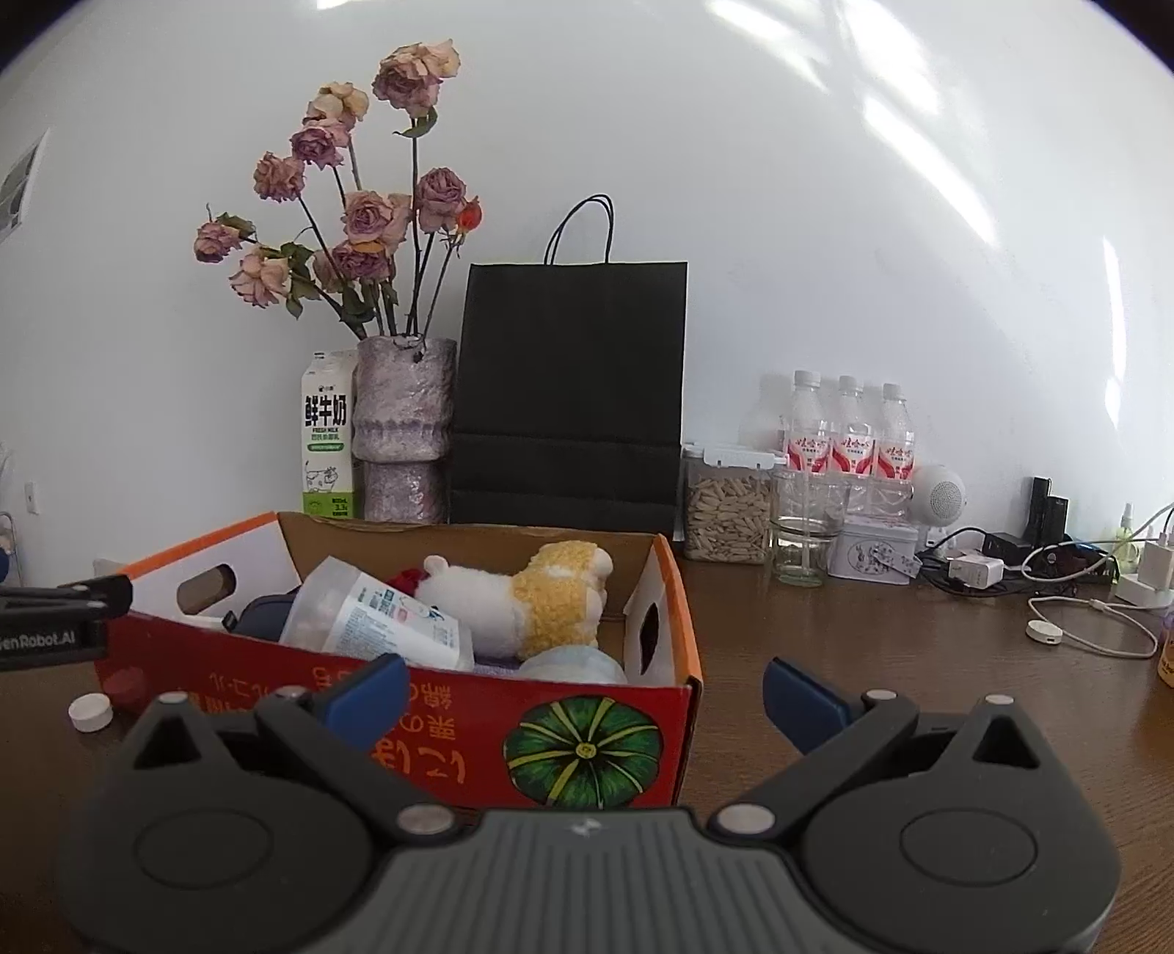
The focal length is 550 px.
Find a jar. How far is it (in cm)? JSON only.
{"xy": [727, 481], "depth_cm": 58.4}
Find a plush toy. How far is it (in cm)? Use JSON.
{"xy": [532, 610], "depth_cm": 31.9}
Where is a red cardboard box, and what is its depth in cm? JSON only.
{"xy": [467, 737], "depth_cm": 19.6}
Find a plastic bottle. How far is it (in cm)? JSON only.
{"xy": [348, 614], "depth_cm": 21.6}
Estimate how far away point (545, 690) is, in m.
0.188
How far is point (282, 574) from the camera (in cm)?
41.5
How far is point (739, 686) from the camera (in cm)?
33.5
